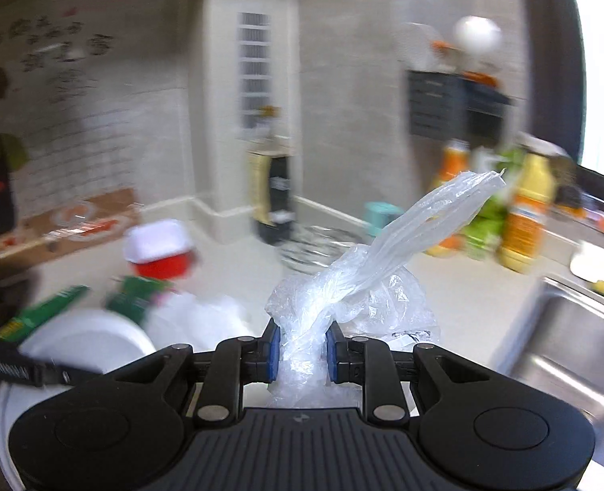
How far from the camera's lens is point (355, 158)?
1.689 feet

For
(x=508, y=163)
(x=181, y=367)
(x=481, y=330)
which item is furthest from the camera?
(x=508, y=163)

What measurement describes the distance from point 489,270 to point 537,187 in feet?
0.594

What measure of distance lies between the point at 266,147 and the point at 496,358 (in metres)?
0.516

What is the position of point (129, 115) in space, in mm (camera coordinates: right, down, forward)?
(-407, -310, 568)

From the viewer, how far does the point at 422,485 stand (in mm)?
33

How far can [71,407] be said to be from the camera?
0.044 metres

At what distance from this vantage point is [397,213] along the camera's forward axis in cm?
42.1

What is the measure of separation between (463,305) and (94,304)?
1.944ft

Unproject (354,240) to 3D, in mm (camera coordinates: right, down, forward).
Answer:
(97, -10, 542)

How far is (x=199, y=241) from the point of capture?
24.77 inches

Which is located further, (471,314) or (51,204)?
(51,204)

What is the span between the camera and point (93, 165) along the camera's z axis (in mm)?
556

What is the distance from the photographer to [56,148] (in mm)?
479

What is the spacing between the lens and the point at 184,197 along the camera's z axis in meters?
0.729

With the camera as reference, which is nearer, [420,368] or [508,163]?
[420,368]

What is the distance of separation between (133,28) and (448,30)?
2.194 ft
